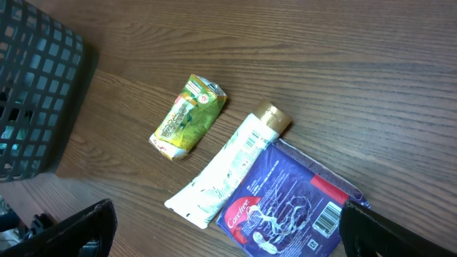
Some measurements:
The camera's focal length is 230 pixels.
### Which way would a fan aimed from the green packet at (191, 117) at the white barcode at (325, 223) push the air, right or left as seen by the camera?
right

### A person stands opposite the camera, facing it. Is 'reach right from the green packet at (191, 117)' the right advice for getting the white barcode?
no

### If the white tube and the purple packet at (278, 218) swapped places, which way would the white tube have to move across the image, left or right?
right

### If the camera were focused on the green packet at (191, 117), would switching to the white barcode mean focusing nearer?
yes

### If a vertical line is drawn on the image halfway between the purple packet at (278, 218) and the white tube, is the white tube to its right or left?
left

